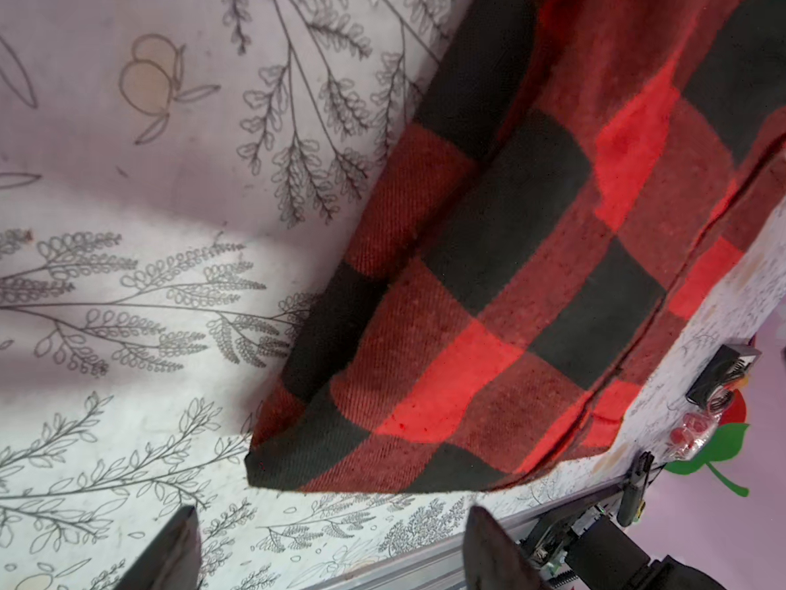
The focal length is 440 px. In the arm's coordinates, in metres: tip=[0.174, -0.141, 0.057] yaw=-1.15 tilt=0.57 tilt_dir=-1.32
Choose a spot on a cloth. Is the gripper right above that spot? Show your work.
Cloth: pixel (526, 274)
Going straight down, the gripper lands at: (244, 370)
Error right in the image: about 0.057 m
Error up in the image: about 0.036 m
Image right, in the arm's axes = (cos(yaw), sin(yaw)) = (cos(-1.15), sin(-1.15)) = (0.408, -0.913)
Image up, in the arm's axes = (-sin(yaw), cos(yaw)) = (0.913, 0.408)
Move = error right * image right + error up * image up = 0.057 * (0.408, -0.913) + 0.036 * (0.913, 0.408) = (0.056, -0.037) m
Goal = tip + move = (0.174, -0.141) + (0.056, -0.037) = (0.230, -0.178) m
Length of the move = sqrt(0.056^2 + (-0.037)^2) = 0.067 m
Lined up (within 0.02 m)? 0.067 >= 0.02, so no
